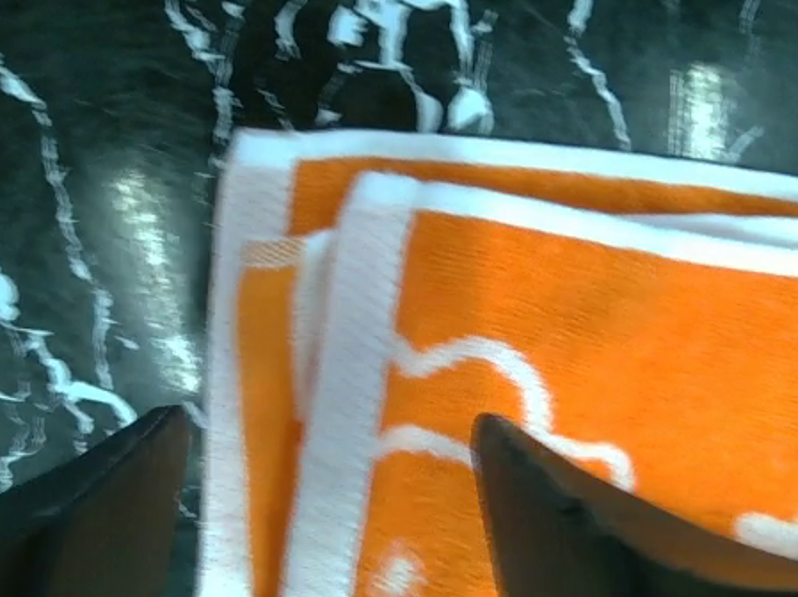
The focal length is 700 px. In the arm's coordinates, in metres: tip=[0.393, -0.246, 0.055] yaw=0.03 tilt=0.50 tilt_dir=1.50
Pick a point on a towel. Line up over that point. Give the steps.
Towel: at (678, 322)
Where the gripper would land: (327, 403)
Gap right in the image ≈ 0.086 m
Gap up in the image ≈ 0.016 m
Image right, in the arm's axes = (cos(yaw), sin(yaw)) = (cos(0.03), sin(0.03)) = (1.000, 0.030)
Image up, in the arm's axes = (-sin(yaw), cos(yaw)) = (-0.030, 1.000)
Move = gap right × image right + gap up × image up = 0.086 × (1.000, 0.030) + 0.016 × (-0.030, 1.000) = (0.086, 0.019) m
New position = tip + move = (0.393, -0.246) + (0.086, 0.019) = (0.479, -0.227) m
Distance to move = √(0.086² + 0.019²) = 0.088 m
Lined up already (within 0.02 m)? 0.088 ≥ 0.02, so no
